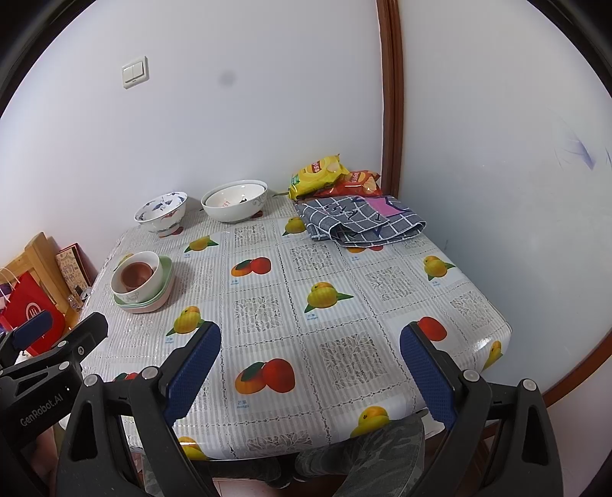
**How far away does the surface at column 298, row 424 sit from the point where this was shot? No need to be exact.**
24 cm

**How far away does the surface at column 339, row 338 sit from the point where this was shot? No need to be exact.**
34 cm

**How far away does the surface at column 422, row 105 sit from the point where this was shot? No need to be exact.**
54 cm

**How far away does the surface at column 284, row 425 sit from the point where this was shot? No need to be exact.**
24 cm

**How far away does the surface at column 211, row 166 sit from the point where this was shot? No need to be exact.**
66 cm

